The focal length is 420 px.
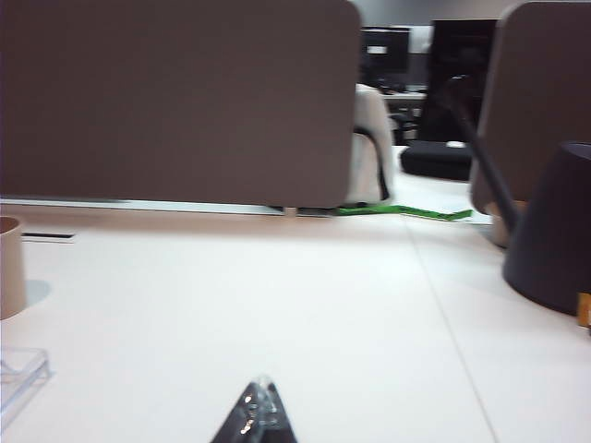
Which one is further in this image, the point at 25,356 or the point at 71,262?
the point at 71,262

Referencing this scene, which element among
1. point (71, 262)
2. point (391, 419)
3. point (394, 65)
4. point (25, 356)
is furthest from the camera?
point (394, 65)

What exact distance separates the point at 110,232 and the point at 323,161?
355mm

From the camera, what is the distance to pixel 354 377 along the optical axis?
36.4cm

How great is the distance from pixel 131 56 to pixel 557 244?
24.98 inches

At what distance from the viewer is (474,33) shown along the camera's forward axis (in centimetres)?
255.3

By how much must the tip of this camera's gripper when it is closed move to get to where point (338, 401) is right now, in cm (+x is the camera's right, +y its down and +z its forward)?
(3.9, 10.9, 24.4)

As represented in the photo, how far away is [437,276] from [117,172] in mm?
544

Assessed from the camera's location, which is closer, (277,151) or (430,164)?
(277,151)

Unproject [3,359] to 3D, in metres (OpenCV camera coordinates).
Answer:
(-0.270, 0.127, 0.381)

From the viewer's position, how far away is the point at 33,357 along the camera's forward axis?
1.259ft

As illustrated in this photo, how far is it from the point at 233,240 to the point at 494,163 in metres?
0.43

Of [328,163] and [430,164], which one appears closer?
[328,163]

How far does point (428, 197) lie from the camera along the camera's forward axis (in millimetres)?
857

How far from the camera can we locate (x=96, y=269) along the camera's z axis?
546mm

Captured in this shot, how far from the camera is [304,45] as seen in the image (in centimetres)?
62.3

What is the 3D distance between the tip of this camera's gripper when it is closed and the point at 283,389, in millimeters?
275

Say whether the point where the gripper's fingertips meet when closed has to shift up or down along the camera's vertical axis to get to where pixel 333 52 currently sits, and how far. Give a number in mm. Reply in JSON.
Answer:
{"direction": "up", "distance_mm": 286}

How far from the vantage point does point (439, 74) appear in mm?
2703

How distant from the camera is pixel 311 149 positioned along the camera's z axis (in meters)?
0.68

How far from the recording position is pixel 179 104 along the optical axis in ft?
2.19

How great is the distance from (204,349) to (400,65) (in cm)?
362.6

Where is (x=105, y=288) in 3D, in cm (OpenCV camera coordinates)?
(-23.1, 8.1, 50.1)

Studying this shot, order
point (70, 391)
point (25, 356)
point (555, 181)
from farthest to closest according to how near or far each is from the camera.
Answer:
point (555, 181)
point (25, 356)
point (70, 391)

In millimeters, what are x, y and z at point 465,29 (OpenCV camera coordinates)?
(1006, -1160, 2572)

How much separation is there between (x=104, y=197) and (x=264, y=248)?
1.082 feet

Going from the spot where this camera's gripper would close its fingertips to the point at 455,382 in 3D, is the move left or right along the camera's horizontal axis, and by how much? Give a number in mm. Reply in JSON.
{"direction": "right", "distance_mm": 142}
